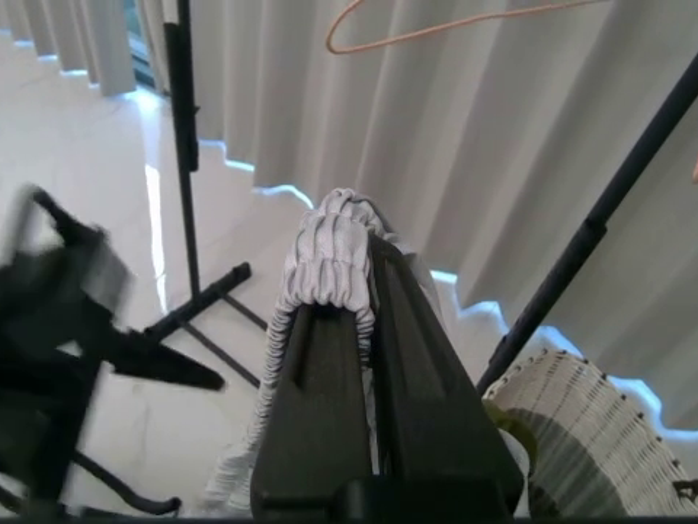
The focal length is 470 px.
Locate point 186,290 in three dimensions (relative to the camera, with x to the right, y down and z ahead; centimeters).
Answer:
(-47.0, 8.2, 133.3)

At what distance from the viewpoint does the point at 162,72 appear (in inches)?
76.48

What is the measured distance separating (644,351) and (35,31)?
106.82 inches

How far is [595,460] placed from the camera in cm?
83.3

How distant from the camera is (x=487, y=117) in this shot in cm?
119.4

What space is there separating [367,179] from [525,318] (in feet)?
2.853

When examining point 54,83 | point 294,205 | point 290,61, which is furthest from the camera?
point 54,83

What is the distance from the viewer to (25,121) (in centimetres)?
177.7

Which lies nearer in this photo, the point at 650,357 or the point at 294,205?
the point at 650,357

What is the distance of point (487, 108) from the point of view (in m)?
1.180

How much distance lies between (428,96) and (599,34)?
1.365ft

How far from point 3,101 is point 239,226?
4.063ft

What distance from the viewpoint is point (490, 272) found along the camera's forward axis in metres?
1.377

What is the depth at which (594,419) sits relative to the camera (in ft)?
2.694

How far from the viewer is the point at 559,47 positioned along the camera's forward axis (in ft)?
3.388

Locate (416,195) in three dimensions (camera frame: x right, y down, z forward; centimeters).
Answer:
(20.1, -20.0, 144.5)

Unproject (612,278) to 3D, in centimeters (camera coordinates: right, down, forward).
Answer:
(65.4, 4.2, 121.6)

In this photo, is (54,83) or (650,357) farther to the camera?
(54,83)

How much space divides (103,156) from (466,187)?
1.316 meters

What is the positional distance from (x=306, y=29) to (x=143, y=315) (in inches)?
36.99

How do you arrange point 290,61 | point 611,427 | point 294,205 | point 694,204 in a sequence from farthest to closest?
point 294,205 > point 290,61 > point 694,204 > point 611,427

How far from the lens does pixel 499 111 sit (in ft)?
3.846
